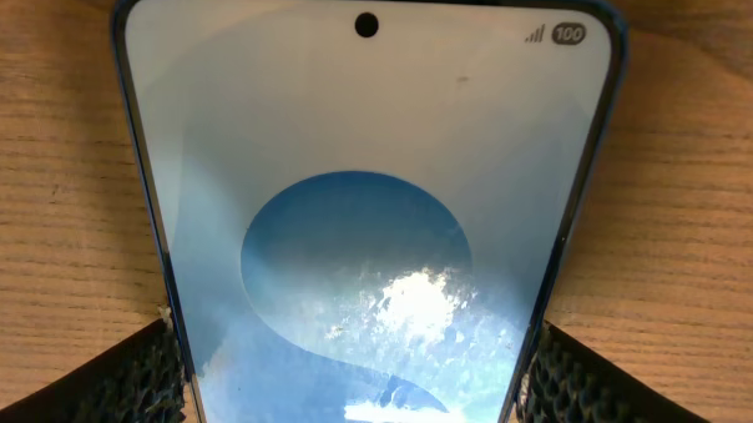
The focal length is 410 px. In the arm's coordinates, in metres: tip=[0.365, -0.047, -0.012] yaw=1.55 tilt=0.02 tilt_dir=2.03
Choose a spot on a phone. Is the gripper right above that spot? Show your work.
Phone: pixel (367, 161)
Going straight down, the gripper lands at: (353, 341)
Gap right in the image: about 0.002 m
Gap up in the image: about 0.049 m
Image right, in the arm's axes = (cos(yaw), sin(yaw)) = (cos(1.55), sin(1.55)) = (0.021, 1.000)
Image up, in the arm's axes = (-sin(yaw), cos(yaw)) = (-1.000, 0.021)
Move = gap right * image right + gap up * image up = 0.002 * (0.021, 1.000) + 0.049 * (-1.000, 0.021) = (-0.049, 0.003) m
Target = tip + move = (0.365, -0.047) + (-0.049, 0.003) = (0.316, -0.044) m
Distance to move = sqrt((-0.049)^2 + 0.003^2) = 0.049 m
Lined up (within 0.02 m)? 0.049 >= 0.02, so no
